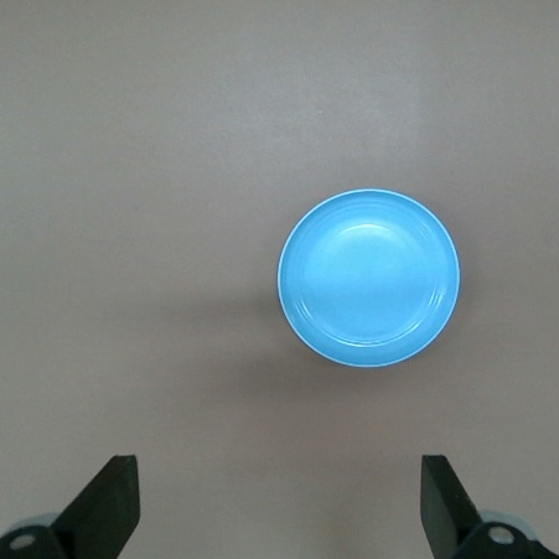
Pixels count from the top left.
Aligning the fingers with the blue plate at column 369, row 263, as seen in the wrist camera, takes a vertical move of 2 inches up.
With the gripper as reference, the blue plate at column 369, row 263 sits to the right.
Along where the gripper points, the separation between its tips and the blue plate at column 369, row 263 is 15 inches.
